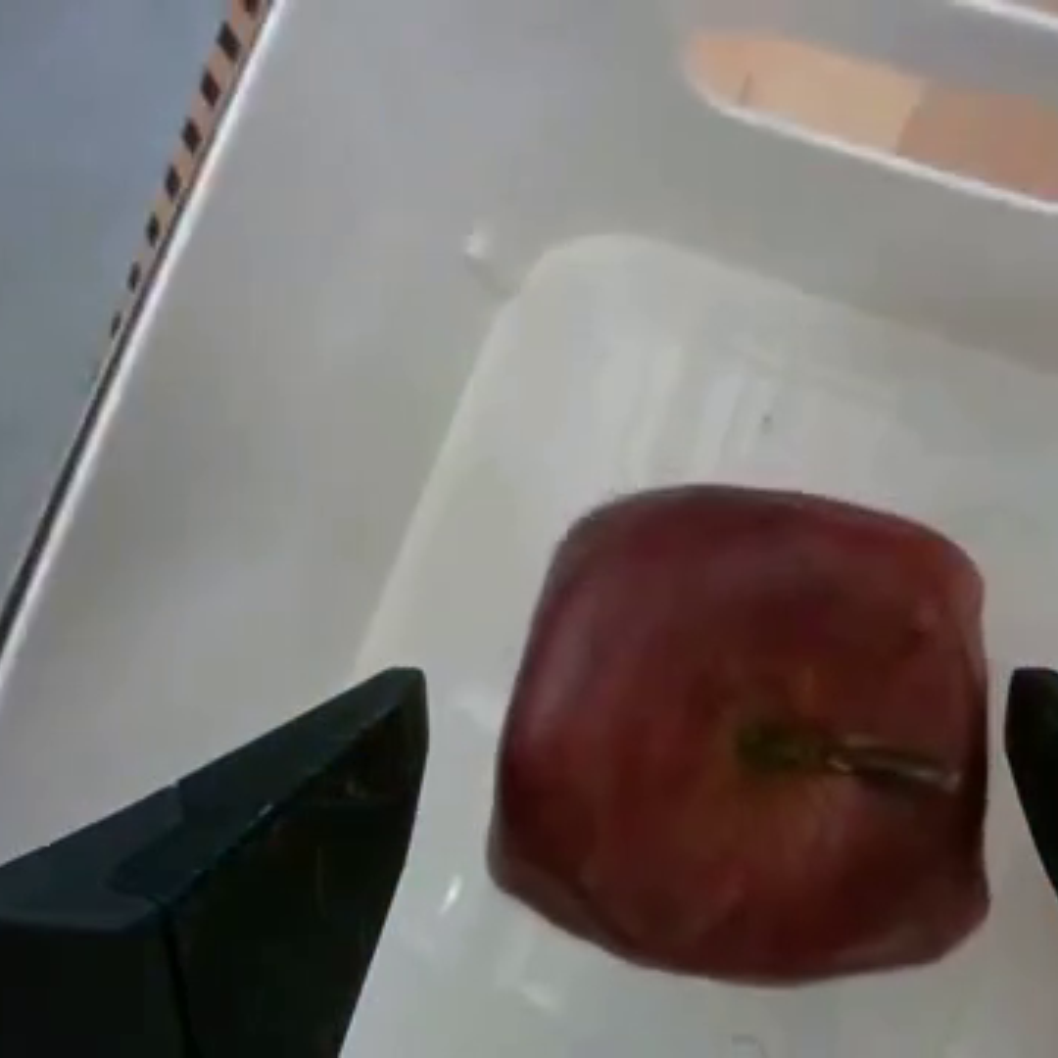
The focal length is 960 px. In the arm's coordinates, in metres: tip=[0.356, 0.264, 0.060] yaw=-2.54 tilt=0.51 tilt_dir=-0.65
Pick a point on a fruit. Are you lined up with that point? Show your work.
Fruit: at (742, 753)
Spot straight below the gripper: (711, 704)
Offset right in the image ≈ 0.004 m
Offset up in the image ≈ -0.004 m
Image right, in the arm's axes = (cos(yaw), sin(yaw)) = (cos(-2.54), sin(-2.54)) = (-0.824, -0.566)
Image up, in the arm's axes = (-sin(yaw), cos(yaw)) = (0.566, -0.824)
Move = offset right × image right + offset up × image up = 0.004 × (-0.824, -0.566) + (-0.004) × (0.566, -0.824) = (-0.006, 0.001) m
Goal = tip + move = (0.356, 0.264) + (-0.006, 0.001) = (0.350, 0.265) m
Length of the move = √((-0.006)² + 0.001²) = 0.006 m
Lined up (within 0.02 m)? 0.006 < 0.02, so yes
